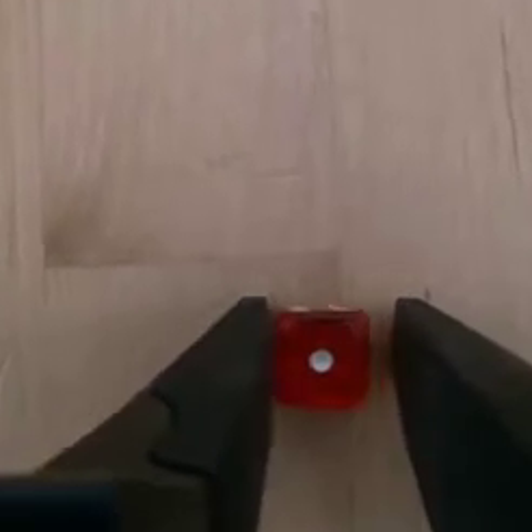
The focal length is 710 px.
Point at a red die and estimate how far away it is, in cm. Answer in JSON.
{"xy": [323, 351], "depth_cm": 10.1}
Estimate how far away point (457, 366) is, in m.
0.081
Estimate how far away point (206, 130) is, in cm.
11.0
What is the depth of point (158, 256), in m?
0.108
